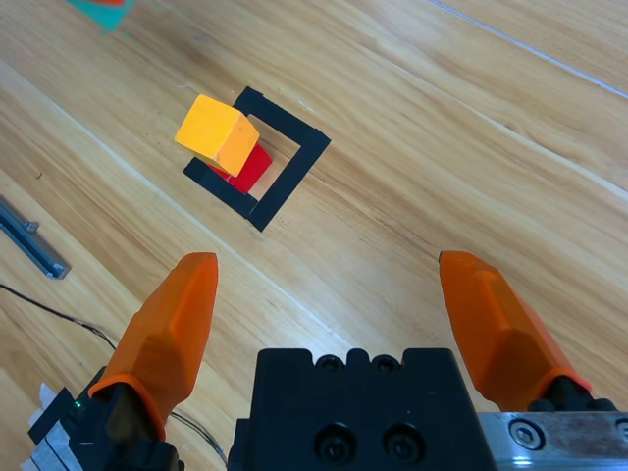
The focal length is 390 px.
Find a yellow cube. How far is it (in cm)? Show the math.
Position in the image: (217, 131)
Edge pixels: (186, 116), (250, 152)
Span in pixels = √((250 - 186)² + (152 - 116)²) = 73 px
Actual span ≈ 5.3 cm
Depth = focal length × actual span / span in pixels = 390 × 5.3 / 73 = 28.3 cm
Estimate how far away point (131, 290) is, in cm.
35.9
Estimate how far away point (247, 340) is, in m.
0.329
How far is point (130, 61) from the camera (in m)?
0.400
